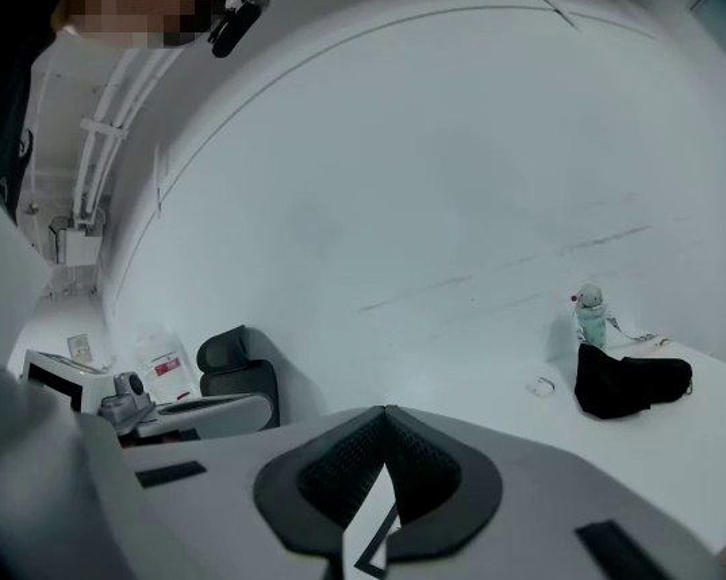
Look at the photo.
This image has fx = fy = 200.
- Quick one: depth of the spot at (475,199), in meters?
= 0.486
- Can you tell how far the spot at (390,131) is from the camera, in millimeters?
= 542
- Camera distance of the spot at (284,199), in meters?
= 0.683
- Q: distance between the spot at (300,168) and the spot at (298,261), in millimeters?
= 328
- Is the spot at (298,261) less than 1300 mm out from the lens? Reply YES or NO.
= YES
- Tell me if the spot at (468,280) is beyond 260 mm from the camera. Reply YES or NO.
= YES
